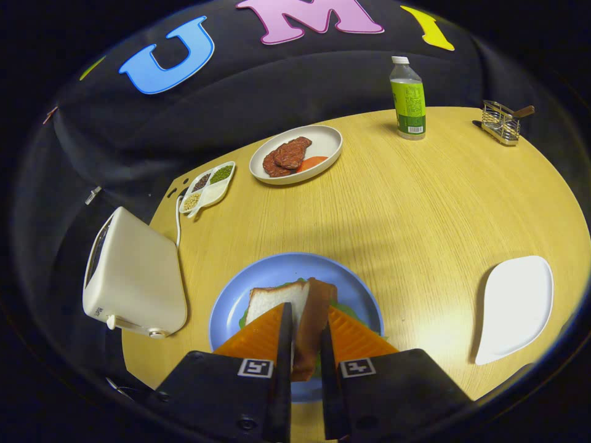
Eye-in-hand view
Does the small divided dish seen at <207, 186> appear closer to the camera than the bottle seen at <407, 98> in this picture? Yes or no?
no
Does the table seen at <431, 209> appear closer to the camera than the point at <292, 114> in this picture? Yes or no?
yes
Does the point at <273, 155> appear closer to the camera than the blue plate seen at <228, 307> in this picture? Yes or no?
no
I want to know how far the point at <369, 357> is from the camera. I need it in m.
approximately 0.071 metres
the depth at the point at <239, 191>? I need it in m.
approximately 0.422 metres
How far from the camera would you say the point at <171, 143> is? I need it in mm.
approximately 562 millimetres
